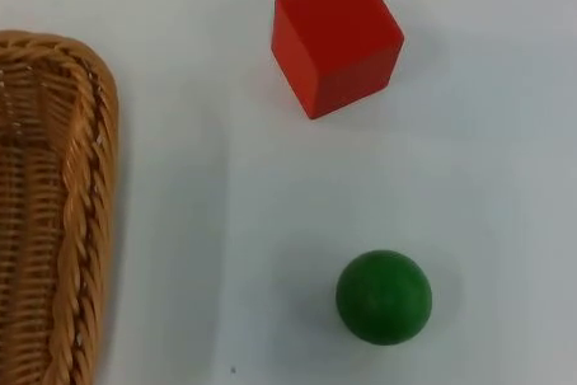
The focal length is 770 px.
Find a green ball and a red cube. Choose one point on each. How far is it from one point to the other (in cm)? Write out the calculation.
Green ball: at (384, 291), depth ≈ 34.3 cm
Red cube: at (337, 46), depth ≈ 37.5 cm
Offset in the image plane ≈ 11.8 cm
Depth offset = 37.5 − 34.3 = 3.2 cm
Distance = √(offset in the image plane² + depth offset²) = √(11.8² + 3.2²) = 12.2 cm
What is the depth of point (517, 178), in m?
0.41
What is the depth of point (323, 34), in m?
0.38
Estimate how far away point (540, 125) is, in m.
0.42
